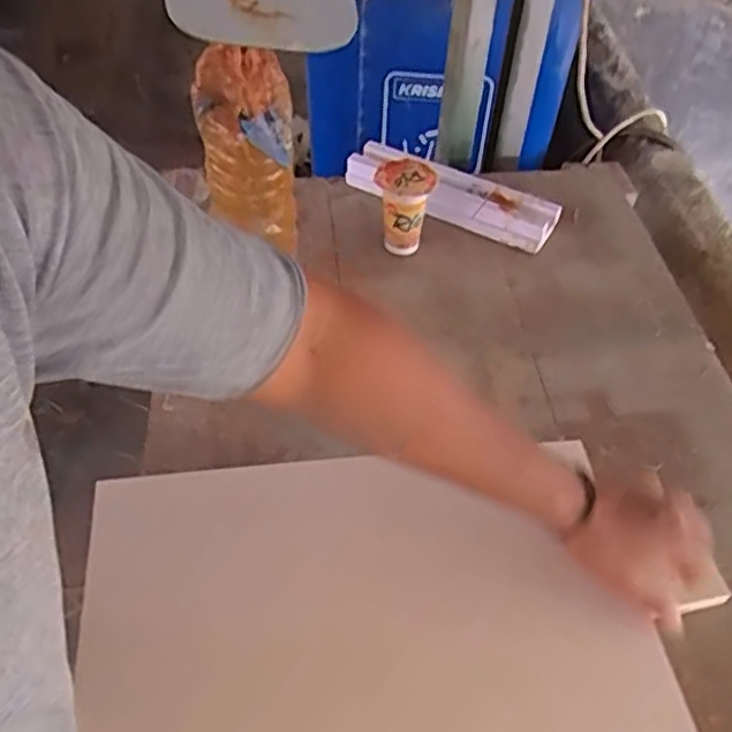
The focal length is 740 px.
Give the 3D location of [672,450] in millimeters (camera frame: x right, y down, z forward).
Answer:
(291, 80, 688)

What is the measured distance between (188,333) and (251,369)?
0.05 meters

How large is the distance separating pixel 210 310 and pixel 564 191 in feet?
2.49

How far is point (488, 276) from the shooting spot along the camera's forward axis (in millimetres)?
884

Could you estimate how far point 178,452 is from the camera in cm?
68.5

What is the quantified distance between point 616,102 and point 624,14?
28.63 inches

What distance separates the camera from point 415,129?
1410mm

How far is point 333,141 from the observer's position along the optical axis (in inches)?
58.65

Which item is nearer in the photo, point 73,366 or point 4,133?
point 4,133

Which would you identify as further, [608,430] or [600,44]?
[600,44]

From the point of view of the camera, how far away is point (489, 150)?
1040 millimetres

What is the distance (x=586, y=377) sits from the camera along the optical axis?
30.70 inches

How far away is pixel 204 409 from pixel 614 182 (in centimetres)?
65.1

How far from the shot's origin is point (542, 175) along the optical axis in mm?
1025

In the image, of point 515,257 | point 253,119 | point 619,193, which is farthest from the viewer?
point 619,193

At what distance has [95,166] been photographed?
30.5 centimetres

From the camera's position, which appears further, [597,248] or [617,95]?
[617,95]

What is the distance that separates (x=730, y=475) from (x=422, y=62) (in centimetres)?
92.9

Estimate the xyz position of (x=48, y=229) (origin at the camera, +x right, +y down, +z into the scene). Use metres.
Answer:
(-0.119, -0.051, 0.285)

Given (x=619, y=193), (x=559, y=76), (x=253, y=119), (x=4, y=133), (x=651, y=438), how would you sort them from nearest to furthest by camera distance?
(x=4, y=133)
(x=253, y=119)
(x=651, y=438)
(x=619, y=193)
(x=559, y=76)

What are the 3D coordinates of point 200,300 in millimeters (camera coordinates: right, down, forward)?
(-78, -31, 354)

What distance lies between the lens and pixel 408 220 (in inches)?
33.50

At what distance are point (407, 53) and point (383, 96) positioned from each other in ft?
0.31
